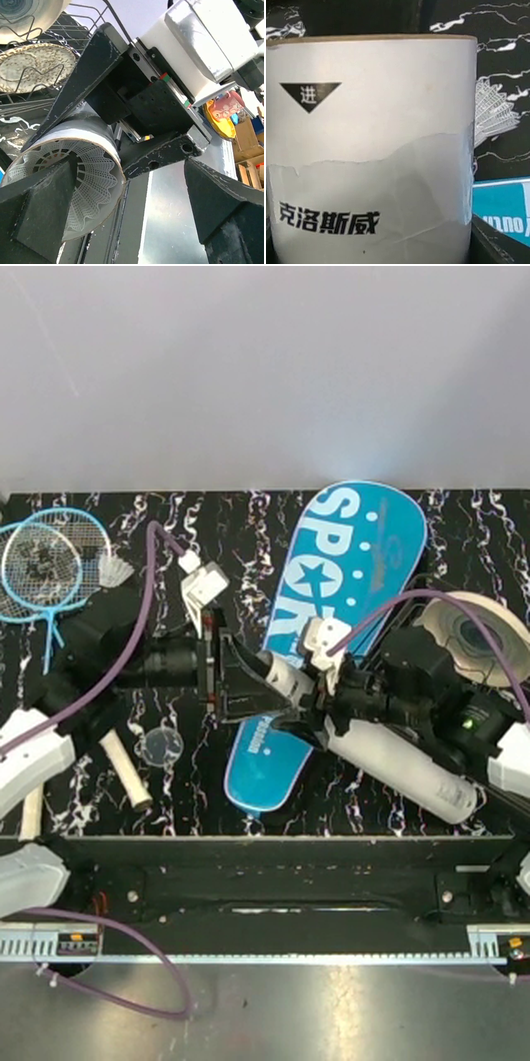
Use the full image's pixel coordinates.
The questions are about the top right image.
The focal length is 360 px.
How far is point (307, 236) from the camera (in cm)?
8.3
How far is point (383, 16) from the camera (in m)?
0.098
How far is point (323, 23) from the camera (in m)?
0.115
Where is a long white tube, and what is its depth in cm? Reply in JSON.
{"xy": [367, 209], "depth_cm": 7.8}
